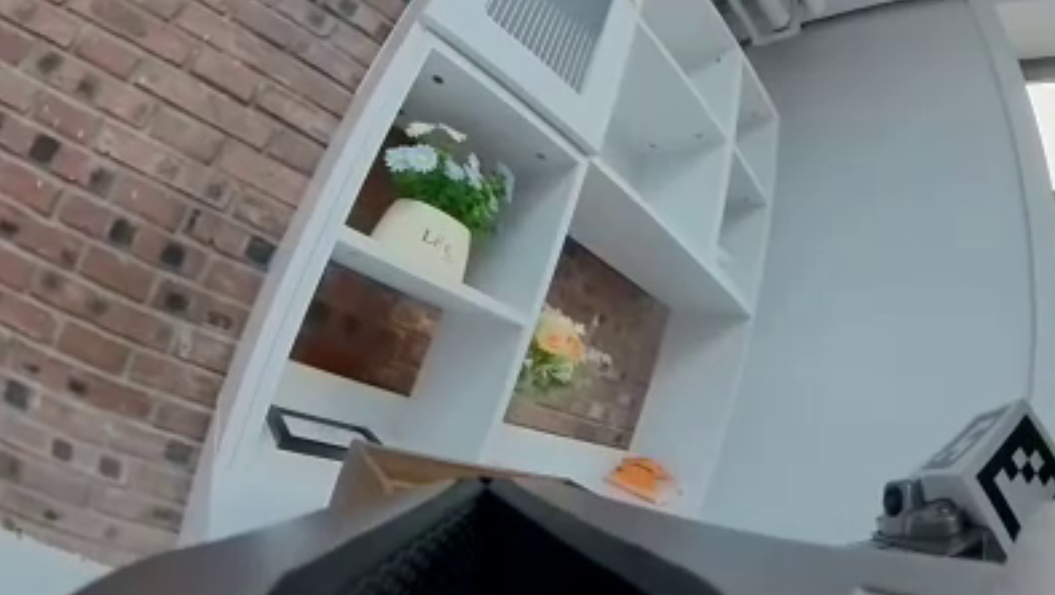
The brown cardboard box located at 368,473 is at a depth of 19 centimeters.
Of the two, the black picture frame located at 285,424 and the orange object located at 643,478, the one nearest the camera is the black picture frame.
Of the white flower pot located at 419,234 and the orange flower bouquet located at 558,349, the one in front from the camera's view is the white flower pot.
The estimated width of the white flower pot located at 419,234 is 11 centimeters.
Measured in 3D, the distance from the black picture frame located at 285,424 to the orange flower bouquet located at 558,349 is 38 centimeters.
